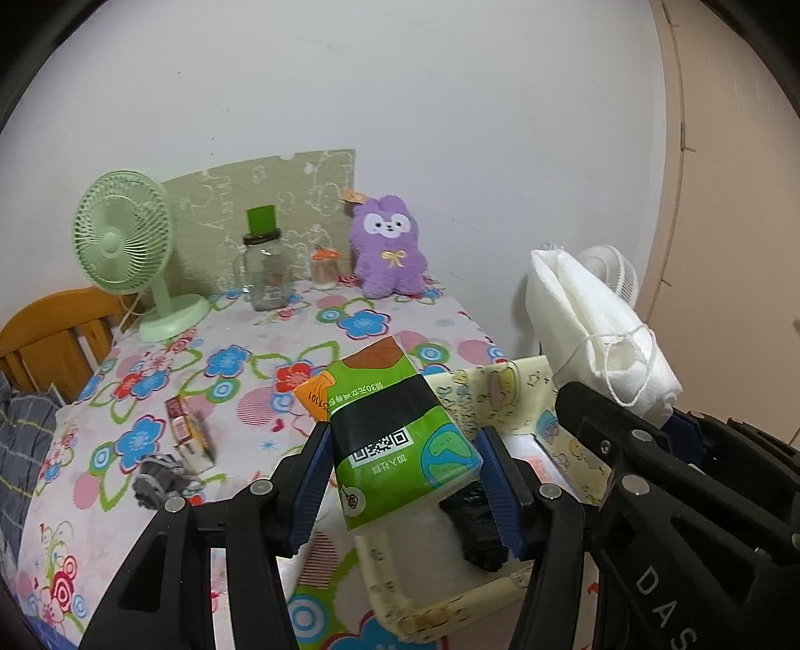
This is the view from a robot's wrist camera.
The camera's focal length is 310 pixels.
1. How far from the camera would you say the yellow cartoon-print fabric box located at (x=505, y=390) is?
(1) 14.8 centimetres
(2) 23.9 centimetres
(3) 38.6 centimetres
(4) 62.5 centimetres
2
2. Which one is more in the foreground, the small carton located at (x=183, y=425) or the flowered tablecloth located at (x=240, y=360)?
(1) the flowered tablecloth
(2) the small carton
2
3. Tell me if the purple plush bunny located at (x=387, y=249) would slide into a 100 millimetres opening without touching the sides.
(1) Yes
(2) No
2
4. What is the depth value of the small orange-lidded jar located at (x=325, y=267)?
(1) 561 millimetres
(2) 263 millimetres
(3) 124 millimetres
1
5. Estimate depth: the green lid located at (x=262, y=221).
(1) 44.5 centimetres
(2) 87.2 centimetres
1
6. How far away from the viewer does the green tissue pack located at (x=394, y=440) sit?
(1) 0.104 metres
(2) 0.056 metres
1
